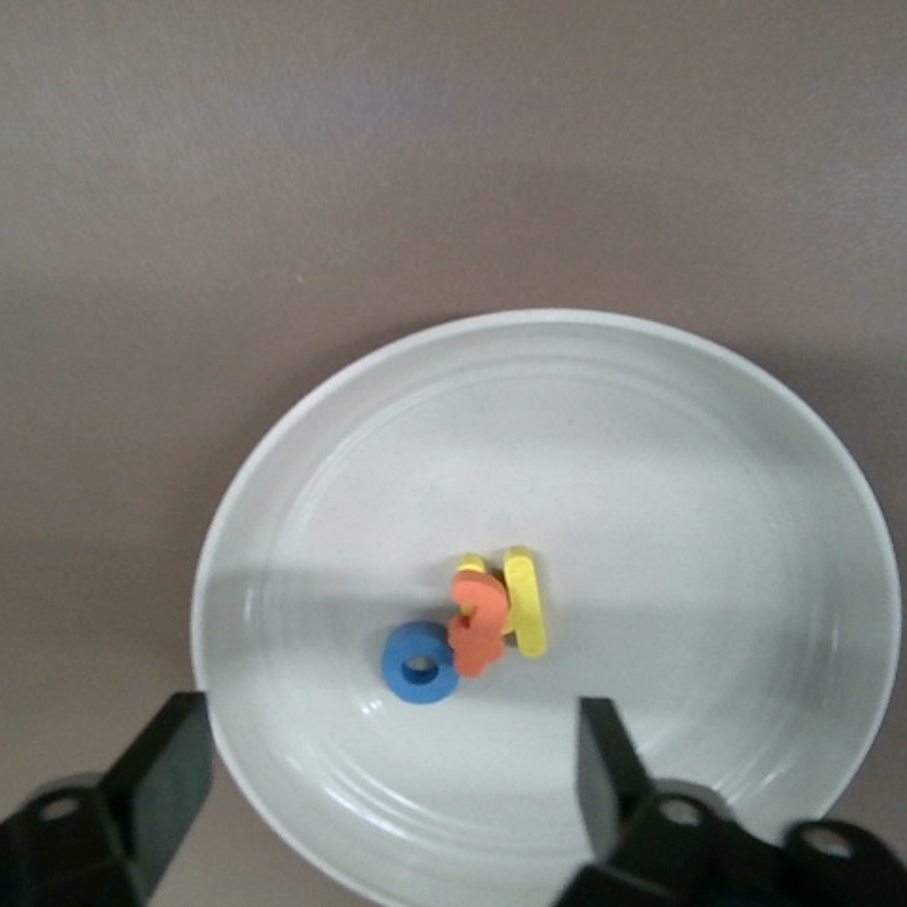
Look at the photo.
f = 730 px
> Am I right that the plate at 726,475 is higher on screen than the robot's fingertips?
Yes.
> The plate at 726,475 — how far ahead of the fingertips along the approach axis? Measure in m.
0.05m.
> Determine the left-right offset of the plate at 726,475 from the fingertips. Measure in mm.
91mm to the right.
